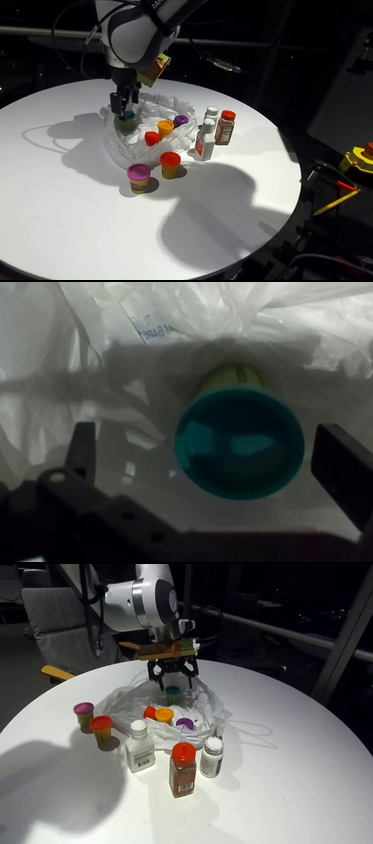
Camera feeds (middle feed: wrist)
How much jaw opening does the teal-lidded tub @ x=240, y=442 require?
1: 4.1 inches
2: 2.0 inches
3: 8.3 inches
2
Which is the more distant of the teal-lidded tub @ x=240, y=442 and the bag @ x=160, y=284?
1: the bag
2: the teal-lidded tub
1
I'm wondering how far the bag @ x=160, y=284 is from the teal-lidded tub @ x=240, y=442.
1: 3.3 inches
2: 1.7 inches
1
